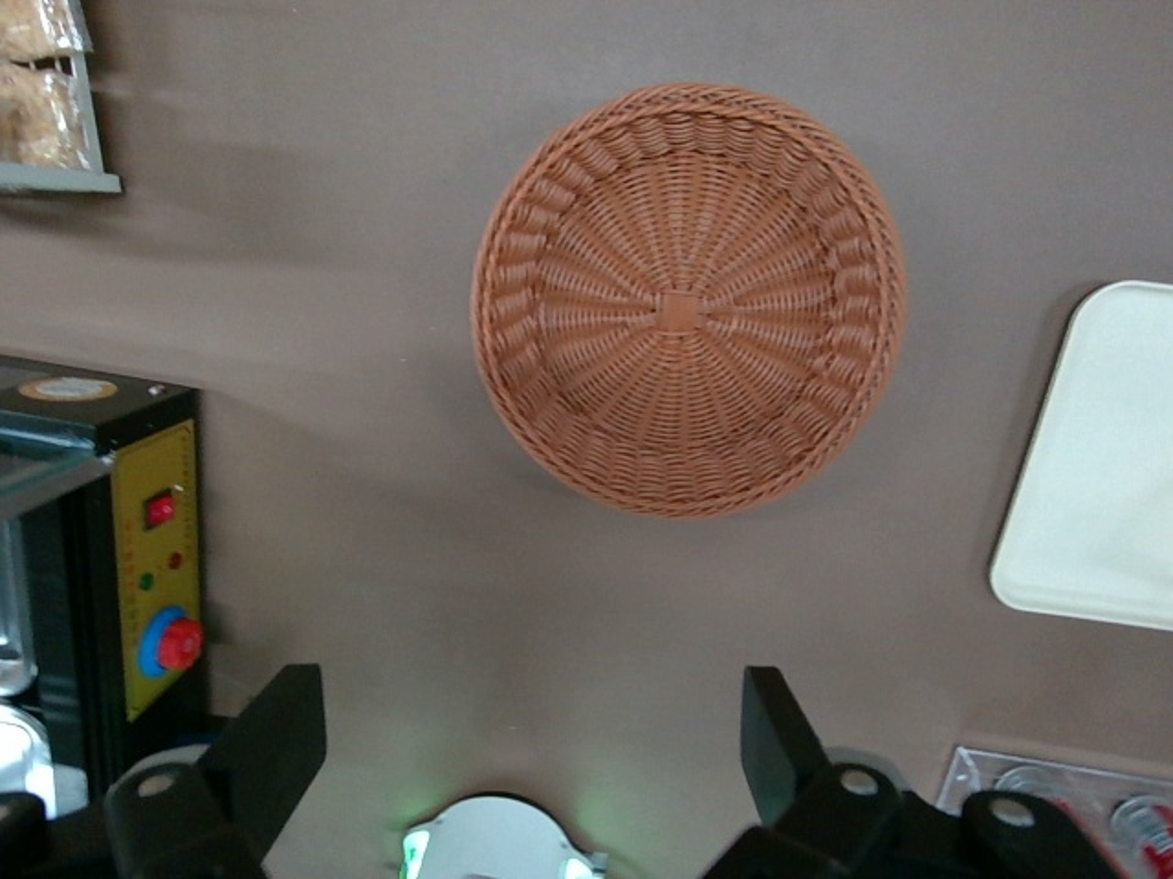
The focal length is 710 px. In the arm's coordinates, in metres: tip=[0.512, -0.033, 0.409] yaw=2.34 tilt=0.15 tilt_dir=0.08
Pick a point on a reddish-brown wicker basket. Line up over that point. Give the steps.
Reddish-brown wicker basket: at (690, 282)
Spot straight below the gripper: (621, 374)
Offset right in the picture ≈ 0.050 m
Offset up in the picture ≈ 0.069 m
Picture right, in the arm's axes = (cos(yaw), sin(yaw)) = (cos(2.34), sin(2.34)) = (-0.696, 0.718)
Picture up, in the arm's axes = (-sin(yaw), cos(yaw)) = (-0.718, -0.696)
Move = offset right * picture right + offset up * picture up = 0.050 * (-0.696, 0.718) + 0.069 * (-0.718, -0.696) = (-0.084, -0.012) m
New position = tip + move = (0.512, -0.033) + (-0.084, -0.012) = (0.428, -0.045) m
Distance to move = sqrt((-0.084)^2 + (-0.012)^2) = 0.085 m
Lined up before the move (within 0.02 m)? 0.085 >= 0.02, so no
